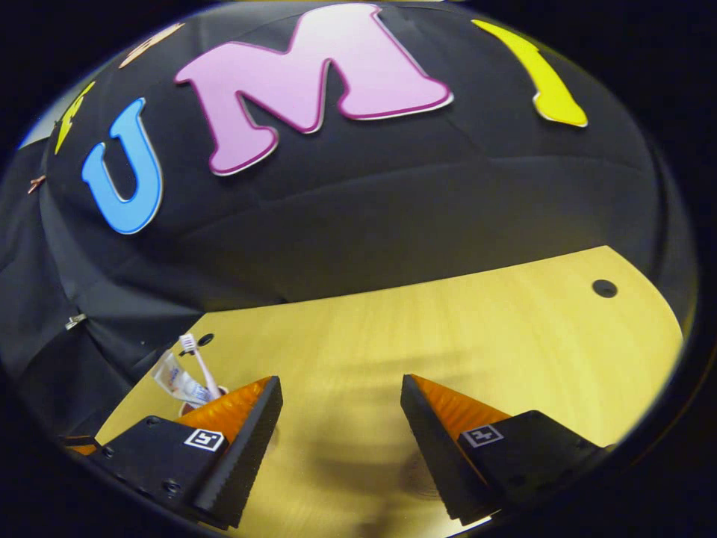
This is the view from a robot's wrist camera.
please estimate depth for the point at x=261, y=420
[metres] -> 0.088 m
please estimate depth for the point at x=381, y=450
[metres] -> 0.168 m
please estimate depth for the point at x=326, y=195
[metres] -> 0.336 m
